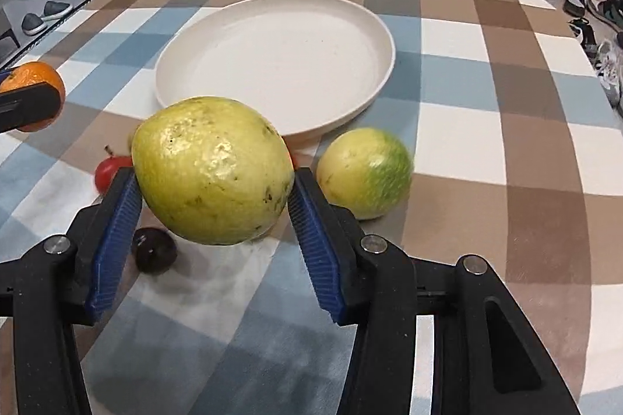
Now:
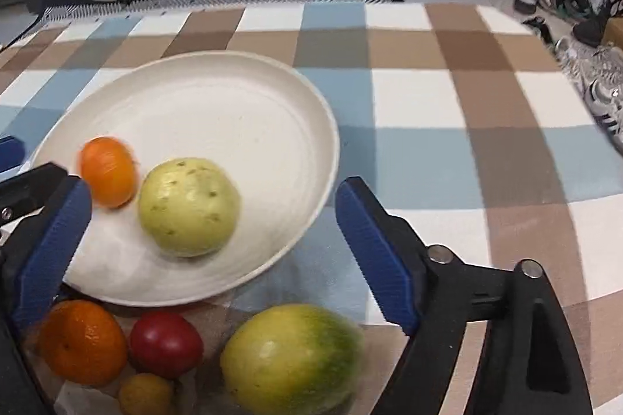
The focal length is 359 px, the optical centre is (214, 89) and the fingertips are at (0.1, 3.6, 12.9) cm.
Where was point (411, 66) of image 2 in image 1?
[452, 19]
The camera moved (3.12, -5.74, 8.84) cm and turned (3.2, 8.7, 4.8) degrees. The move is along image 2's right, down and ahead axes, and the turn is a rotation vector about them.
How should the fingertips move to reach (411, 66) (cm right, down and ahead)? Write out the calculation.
In image 1: (452, 19)
Lens distortion: too large to triangulate
Depth by eye ≈ 28.0 cm
Right of the camera ≈ 17.2 cm
Down from the camera ≈ -2.0 cm
From the fingertips = (right, down, depth) − fingertips = (17.2, -2.0, 28.0) − (0.1, 3.6, 12.9) = (17.1, -5.6, 15.1) cm
Is that point where the fingertips would close? no
